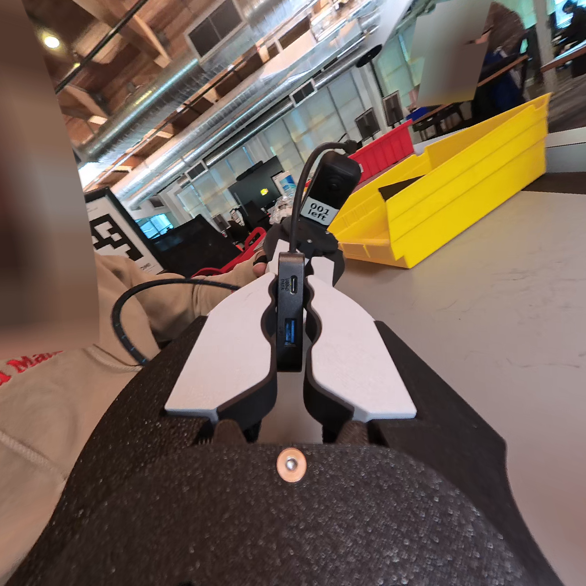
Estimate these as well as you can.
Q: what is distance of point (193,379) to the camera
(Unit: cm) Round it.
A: 7 cm
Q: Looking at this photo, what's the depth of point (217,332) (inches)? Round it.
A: 3 in
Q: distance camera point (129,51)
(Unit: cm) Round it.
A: 320 cm
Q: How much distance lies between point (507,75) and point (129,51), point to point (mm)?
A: 4482 mm
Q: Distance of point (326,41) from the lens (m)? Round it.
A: 4.73 m
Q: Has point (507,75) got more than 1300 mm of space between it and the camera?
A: yes
